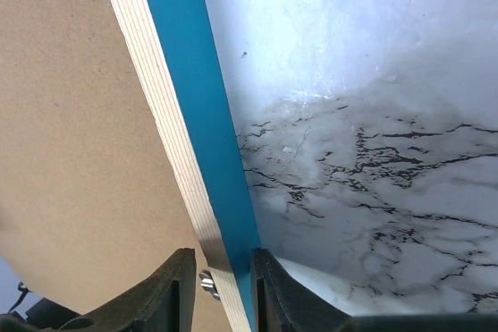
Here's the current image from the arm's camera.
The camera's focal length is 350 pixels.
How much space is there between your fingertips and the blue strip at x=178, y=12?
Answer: Roughly 9.2 cm.
